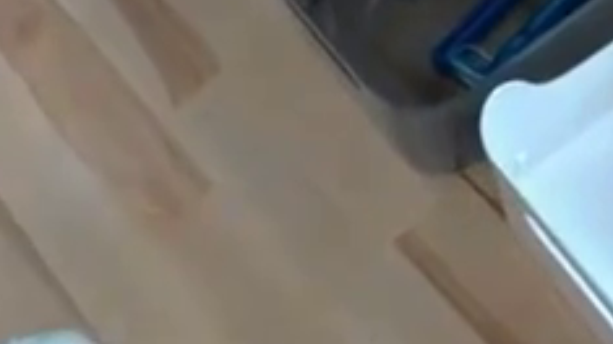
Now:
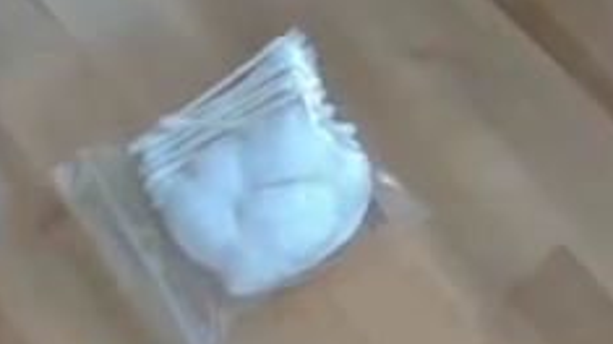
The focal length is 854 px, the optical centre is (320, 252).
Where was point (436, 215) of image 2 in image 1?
out of view
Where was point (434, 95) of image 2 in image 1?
out of view
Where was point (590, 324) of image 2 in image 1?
out of view
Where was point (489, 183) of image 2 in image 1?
out of view
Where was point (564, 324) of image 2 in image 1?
out of view
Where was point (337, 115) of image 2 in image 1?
out of view
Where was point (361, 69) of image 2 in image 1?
out of view
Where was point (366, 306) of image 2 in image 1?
out of view
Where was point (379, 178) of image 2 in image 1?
out of view
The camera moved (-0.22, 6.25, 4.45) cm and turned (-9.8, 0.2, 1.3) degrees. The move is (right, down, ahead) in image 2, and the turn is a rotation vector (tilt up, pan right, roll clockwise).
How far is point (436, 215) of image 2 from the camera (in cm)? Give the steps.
In image 1: out of view, so can't triangulate
Depth: about 31.4 cm
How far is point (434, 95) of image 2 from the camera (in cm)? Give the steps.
In image 1: out of view, so can't triangulate
Depth: about 32.1 cm
